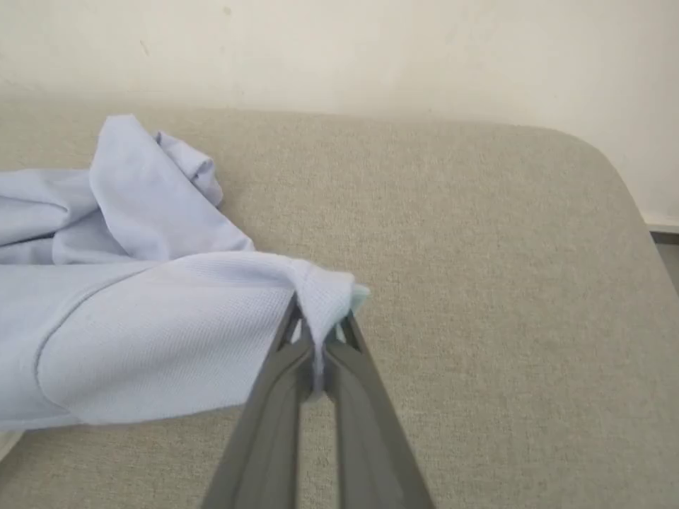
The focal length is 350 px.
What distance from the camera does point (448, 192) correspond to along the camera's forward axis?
12.81 inches

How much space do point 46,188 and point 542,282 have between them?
14.96 inches

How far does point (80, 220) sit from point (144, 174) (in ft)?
0.19

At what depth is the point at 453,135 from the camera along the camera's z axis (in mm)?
380

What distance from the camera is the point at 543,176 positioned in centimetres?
35.3

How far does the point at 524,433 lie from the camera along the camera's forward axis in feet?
0.74

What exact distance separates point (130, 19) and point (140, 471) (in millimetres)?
503

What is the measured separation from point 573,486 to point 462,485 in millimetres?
69

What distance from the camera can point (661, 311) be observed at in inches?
11.12

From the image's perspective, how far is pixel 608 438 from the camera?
8.96 inches

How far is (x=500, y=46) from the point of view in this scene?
429 millimetres

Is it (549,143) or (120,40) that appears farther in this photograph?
(120,40)

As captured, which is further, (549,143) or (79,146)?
(549,143)

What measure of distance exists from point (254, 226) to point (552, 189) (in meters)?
0.28

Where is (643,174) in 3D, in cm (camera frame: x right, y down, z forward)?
(50.7, -13.3, 59.3)

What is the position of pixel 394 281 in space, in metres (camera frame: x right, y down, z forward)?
(0.041, 0.020, 0.269)

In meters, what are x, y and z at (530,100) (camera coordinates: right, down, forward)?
(0.263, -0.214, 0.491)

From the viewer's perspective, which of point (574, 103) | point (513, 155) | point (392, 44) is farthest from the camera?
point (574, 103)

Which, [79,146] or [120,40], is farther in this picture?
[120,40]

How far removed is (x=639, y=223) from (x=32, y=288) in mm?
477

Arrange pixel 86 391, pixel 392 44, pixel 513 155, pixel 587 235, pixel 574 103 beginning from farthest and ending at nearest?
pixel 574 103 → pixel 392 44 → pixel 513 155 → pixel 587 235 → pixel 86 391

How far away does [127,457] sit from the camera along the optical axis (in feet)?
0.66

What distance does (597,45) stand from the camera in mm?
419
